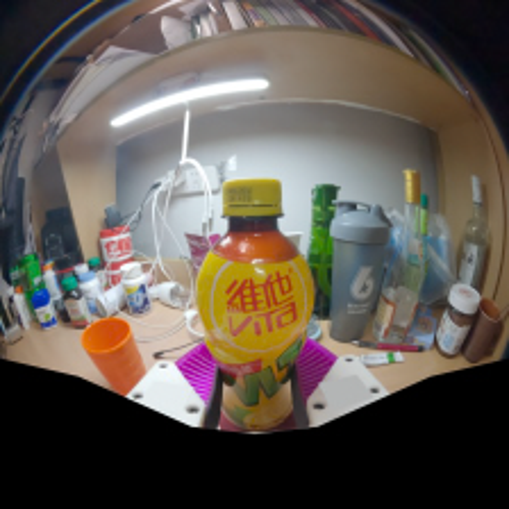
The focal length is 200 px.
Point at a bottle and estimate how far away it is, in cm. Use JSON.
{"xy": [253, 296], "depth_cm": 7.0}
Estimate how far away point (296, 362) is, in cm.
9.4
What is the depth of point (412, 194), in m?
0.206
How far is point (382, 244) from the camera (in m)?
0.232
